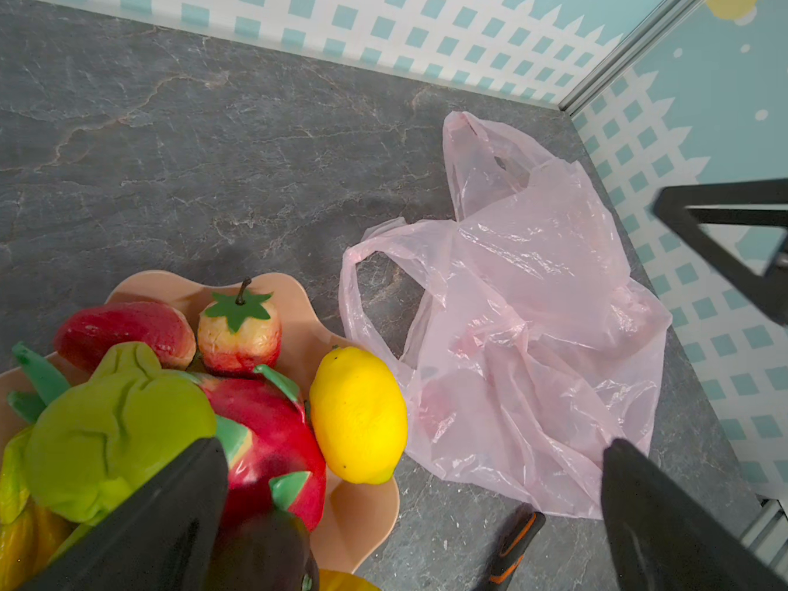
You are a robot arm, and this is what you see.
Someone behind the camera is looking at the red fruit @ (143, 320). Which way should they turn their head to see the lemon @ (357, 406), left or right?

right

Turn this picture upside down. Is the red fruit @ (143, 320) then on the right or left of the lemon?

right

